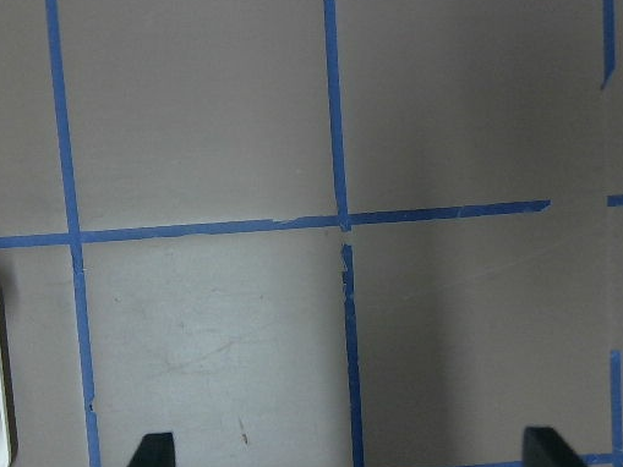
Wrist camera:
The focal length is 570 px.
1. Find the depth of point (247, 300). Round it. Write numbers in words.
fifty-one centimetres
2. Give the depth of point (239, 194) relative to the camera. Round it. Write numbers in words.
fifty centimetres
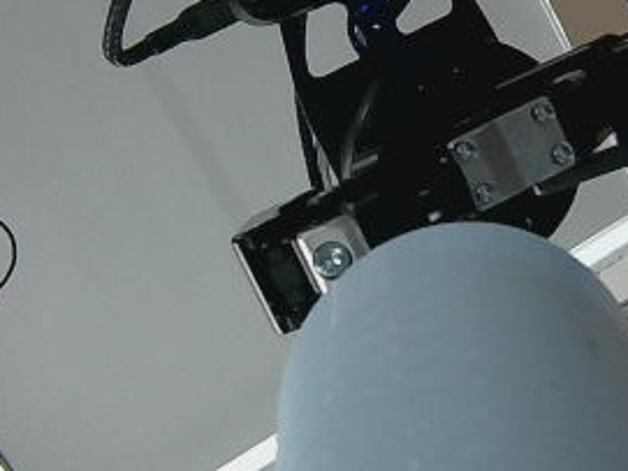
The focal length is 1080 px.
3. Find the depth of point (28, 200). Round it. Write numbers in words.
two hundred thirty centimetres
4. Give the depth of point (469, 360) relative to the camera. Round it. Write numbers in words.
fifteen centimetres
